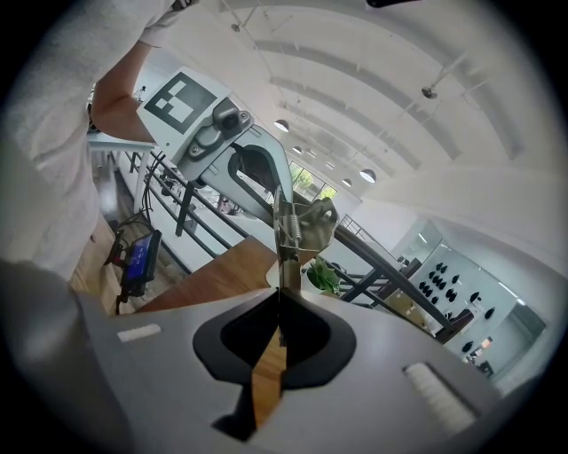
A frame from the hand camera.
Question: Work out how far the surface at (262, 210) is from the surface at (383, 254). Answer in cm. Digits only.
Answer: 281.5

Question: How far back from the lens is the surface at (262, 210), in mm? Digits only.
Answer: 154

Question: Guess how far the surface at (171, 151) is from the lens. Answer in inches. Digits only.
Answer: 3.8

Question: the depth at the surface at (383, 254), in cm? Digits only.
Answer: 212.2

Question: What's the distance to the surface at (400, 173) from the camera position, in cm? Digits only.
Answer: 355.0

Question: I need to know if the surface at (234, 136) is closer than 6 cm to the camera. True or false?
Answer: False.

